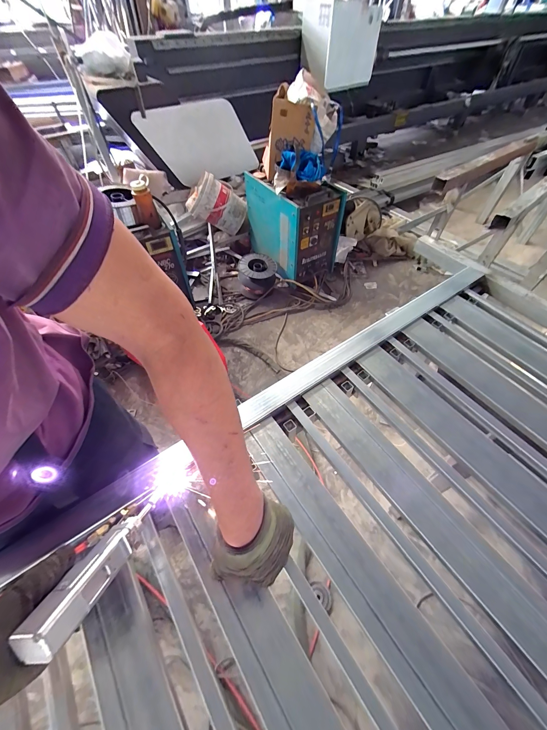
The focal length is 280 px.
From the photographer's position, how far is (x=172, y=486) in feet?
1.597

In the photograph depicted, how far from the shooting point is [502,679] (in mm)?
357

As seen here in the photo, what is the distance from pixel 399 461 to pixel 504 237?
191.2 centimetres

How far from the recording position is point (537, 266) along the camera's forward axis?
5.679ft

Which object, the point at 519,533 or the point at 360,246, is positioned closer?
the point at 519,533

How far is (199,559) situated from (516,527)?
20.52 inches

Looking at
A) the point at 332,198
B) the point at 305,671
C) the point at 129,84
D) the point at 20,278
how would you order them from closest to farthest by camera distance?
the point at 20,278 < the point at 305,671 < the point at 332,198 < the point at 129,84

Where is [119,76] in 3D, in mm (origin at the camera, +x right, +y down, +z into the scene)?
(-1012, -1891, 1827)

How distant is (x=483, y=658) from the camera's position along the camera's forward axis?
36.9cm

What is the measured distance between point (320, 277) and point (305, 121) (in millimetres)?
882

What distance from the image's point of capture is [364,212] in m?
2.199

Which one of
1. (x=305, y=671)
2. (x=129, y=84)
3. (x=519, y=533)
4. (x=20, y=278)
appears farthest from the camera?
(x=129, y=84)

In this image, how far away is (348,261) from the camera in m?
2.164

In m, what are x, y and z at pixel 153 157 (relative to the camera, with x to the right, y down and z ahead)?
(-0.907, -1.562, 2.096)

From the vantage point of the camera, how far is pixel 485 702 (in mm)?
347

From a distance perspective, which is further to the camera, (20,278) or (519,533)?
(519,533)

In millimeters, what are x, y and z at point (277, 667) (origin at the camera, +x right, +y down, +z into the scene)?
(5, 394, 362)

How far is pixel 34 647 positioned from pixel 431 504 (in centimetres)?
53.0

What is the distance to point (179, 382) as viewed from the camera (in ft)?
0.912

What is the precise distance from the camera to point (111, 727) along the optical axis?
33.5cm

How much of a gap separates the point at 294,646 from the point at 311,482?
0.213 metres

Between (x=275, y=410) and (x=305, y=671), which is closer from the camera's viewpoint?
(x=305, y=671)

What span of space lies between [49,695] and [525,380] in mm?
988
